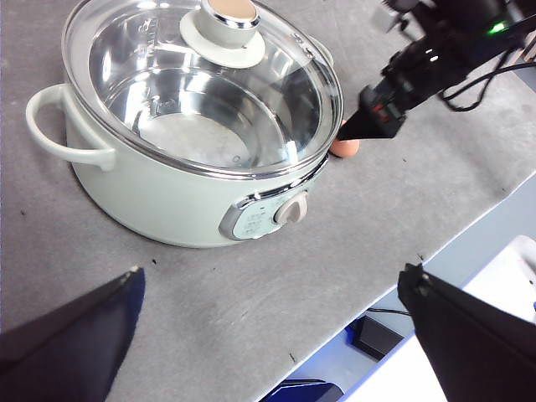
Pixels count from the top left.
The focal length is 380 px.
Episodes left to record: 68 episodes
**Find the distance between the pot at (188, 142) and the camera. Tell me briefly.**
Roughly 43.5 cm.

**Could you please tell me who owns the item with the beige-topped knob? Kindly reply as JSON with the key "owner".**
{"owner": "can't tell from the photo"}

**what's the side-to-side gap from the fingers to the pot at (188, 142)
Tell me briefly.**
Close to 9.8 cm left.

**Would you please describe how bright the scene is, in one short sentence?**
The scene is brightly lit, with the white area at the lower right looking washed out.

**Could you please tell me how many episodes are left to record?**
68 episodes

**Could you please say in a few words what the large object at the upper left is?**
An electric cooking pot with a glass lid

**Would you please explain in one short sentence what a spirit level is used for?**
A spirit level is used to check whether a surface is perfectly horizontal or vertical.

